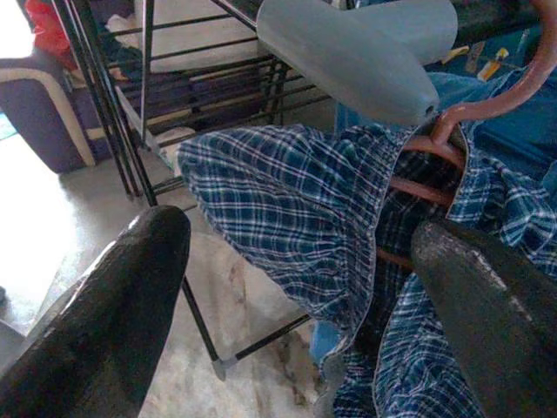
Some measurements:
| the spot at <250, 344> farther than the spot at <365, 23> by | 0.774 metres. |
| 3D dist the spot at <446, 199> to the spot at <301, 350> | 0.765 metres. |
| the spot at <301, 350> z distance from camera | 0.865 metres. |
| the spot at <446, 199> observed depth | 0.186 metres. |
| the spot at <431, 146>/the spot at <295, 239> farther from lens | The spot at <295, 239>. |
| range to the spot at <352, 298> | 0.235 metres. |
